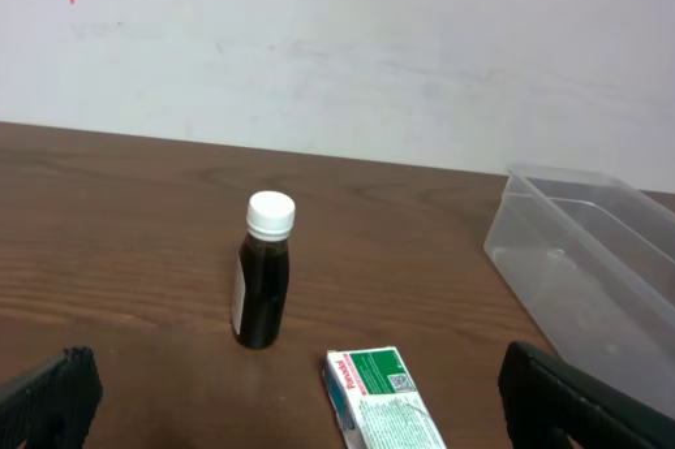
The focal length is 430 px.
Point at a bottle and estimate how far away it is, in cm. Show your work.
Pixel: (262, 275)
Edges: (238, 266), (288, 273)
Size in pixels = √((288 - 238)² + (273 - 266)²) = 50 px
Actual size ≈ 3.4 cm
Distance from the camera = focal length · actual size / size in pixels = 430 · 3.4 / 50 = 29.2 cm
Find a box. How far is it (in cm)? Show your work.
Pixel: (383, 417)
Edges: (337, 418), (415, 388)
Size in pixels = √((415 - 337)² + (418 - 388)²) = 84 px
Actual size ≈ 5.1 cm
Distance from the camera = focal length · actual size / size in pixels = 430 · 5.1 / 84 = 26.1 cm
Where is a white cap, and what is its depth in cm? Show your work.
Pixel: (270, 214)
Edges: (271, 191), (271, 240)
Size in pixels = 240 - 191 = 49 px
Actual size ≈ 3.1 cm
Distance from the camera = focal length · actual size / size in pixels = 430 · 3.1 / 49 = 27.2 cm
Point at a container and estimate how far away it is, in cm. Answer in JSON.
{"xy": [594, 253], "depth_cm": 31.0}
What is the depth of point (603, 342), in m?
0.307
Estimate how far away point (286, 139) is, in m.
0.617
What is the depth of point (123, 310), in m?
0.324
